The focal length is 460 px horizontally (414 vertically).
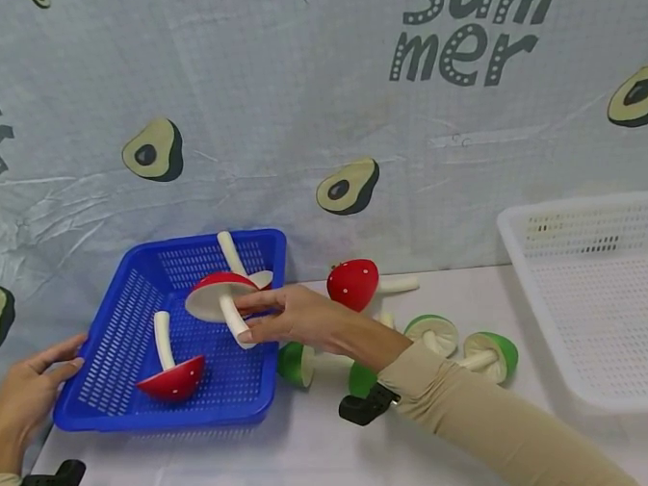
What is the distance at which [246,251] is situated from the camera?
0.719m

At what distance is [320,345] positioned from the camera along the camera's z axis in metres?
0.483

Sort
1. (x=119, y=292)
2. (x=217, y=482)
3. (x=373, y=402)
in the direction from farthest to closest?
(x=119, y=292)
(x=217, y=482)
(x=373, y=402)

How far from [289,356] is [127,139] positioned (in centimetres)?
37.4

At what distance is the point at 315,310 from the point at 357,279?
0.187 m

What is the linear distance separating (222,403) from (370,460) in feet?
0.707

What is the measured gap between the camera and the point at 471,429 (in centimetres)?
37.9

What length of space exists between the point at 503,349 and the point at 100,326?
0.524 metres

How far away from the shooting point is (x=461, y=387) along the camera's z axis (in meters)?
0.394

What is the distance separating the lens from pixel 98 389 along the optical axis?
57.0 centimetres

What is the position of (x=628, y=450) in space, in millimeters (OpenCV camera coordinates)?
(330, 249, 485)

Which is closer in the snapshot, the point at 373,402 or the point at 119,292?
the point at 373,402

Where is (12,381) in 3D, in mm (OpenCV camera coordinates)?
(-349, 171, 495)

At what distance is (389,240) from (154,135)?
14.71 inches

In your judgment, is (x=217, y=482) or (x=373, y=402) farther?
(x=217, y=482)

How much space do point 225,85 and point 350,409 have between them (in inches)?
17.09

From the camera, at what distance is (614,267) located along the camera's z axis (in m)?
0.694

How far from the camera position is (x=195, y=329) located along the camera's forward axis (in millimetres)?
696

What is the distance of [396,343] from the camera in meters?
0.441

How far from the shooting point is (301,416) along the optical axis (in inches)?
22.77

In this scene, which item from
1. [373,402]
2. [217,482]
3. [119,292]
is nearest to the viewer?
[373,402]

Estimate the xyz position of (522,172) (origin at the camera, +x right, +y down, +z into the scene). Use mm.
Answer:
(268, -104, 643)
